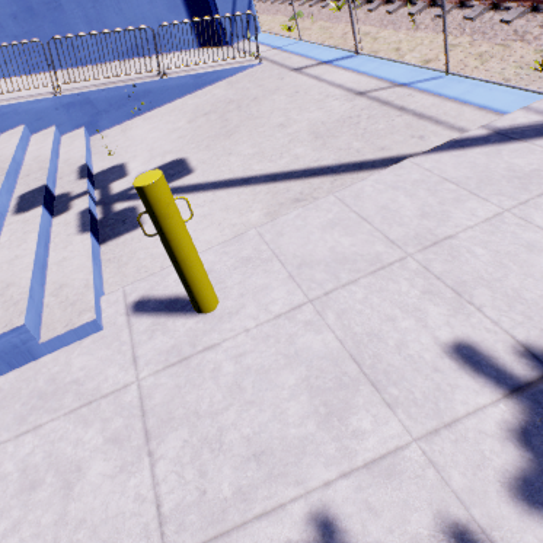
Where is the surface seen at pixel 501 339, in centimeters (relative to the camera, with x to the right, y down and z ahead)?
(128, 38, 285)

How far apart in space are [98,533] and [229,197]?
3.64 meters

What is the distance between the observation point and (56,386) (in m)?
3.46

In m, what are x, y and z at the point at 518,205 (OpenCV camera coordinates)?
(1.83, -0.51, 3.72)

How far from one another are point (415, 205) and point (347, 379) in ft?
6.02

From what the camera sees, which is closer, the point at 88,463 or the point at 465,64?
the point at 88,463

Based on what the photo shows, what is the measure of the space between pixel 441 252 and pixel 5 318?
349cm

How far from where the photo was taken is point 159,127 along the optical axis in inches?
322

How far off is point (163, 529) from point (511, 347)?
2.13m

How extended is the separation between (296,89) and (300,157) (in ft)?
8.54

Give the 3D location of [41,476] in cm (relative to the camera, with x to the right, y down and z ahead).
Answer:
(-146, 129, 287)

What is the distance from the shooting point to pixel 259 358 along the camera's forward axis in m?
3.18

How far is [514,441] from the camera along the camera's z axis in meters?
2.40

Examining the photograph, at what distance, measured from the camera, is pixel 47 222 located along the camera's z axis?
536 cm

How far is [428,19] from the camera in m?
8.47

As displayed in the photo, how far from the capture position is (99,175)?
7.10 metres

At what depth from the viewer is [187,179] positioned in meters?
6.03

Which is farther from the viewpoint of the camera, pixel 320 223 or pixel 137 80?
pixel 137 80

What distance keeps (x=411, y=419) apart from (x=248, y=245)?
2169mm

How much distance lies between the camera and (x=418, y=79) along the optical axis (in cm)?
648

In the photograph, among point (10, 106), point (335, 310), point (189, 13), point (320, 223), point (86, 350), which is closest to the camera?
point (335, 310)

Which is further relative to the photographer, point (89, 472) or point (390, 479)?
point (89, 472)

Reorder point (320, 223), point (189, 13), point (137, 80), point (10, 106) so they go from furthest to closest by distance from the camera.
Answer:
1. point (189, 13)
2. point (137, 80)
3. point (10, 106)
4. point (320, 223)
